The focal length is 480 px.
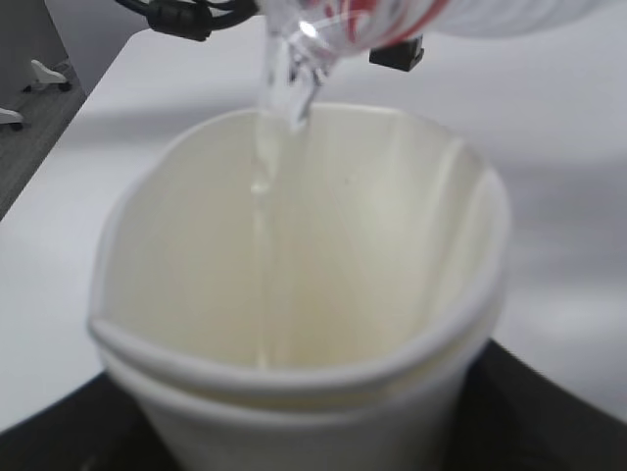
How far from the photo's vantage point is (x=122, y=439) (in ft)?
0.21

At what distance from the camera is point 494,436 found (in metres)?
0.07

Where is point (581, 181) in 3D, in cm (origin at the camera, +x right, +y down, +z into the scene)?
(17.2, -2.4, 31.3)

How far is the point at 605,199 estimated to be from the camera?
0.974ft

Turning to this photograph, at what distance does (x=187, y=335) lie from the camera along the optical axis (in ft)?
0.32

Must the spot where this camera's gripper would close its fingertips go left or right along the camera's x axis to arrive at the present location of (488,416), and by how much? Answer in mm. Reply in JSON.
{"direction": "right", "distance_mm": 26}

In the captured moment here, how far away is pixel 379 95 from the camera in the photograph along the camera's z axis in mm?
437

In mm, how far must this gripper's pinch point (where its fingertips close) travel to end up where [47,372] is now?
187

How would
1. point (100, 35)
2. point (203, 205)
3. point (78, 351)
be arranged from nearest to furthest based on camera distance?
point (203, 205) < point (78, 351) < point (100, 35)

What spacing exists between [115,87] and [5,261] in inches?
10.25

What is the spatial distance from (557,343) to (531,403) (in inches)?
6.89

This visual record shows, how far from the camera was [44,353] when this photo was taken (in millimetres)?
252

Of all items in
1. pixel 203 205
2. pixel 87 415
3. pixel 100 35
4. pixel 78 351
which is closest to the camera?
pixel 87 415

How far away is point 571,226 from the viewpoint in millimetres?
283

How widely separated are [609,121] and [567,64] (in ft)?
0.34

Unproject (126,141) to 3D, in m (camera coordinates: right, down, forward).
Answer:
(-0.163, -0.065, 0.418)

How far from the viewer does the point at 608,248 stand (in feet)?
0.87

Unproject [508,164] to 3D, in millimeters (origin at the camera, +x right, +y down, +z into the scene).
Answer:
(134, -37, 336)

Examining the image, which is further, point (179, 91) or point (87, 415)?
point (179, 91)

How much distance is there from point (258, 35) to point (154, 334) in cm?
55.2

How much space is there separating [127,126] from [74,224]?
13.7 centimetres

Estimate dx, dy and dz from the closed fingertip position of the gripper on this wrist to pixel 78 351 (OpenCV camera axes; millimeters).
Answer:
(-121, 44, 129)

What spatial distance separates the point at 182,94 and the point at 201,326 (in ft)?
1.37

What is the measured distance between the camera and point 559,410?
0.07m

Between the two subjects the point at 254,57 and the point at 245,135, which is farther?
the point at 254,57

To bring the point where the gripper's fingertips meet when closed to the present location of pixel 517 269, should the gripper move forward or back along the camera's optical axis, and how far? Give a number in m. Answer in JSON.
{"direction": "forward", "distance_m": 0.140}
